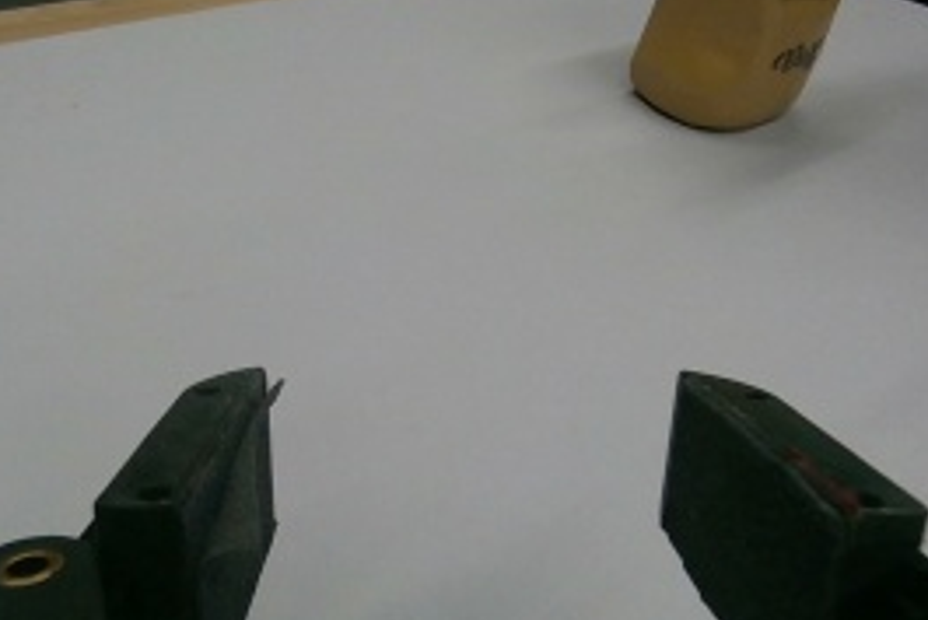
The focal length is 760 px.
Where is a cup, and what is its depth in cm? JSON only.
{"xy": [730, 50], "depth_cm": 32.1}
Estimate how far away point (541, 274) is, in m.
0.260
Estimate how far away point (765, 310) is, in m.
0.257
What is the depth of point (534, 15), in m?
0.439
